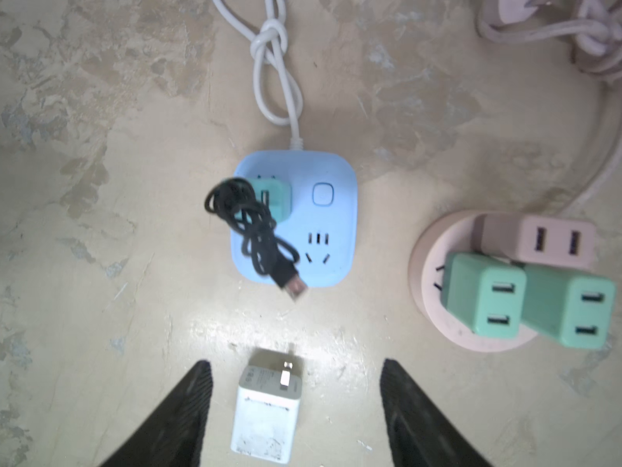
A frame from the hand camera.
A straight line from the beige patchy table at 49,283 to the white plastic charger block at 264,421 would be 0.243m long.
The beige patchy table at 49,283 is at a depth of 0.245m.
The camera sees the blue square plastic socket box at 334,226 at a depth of 0.202m.
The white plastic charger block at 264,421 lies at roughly 0.218m from the camera.
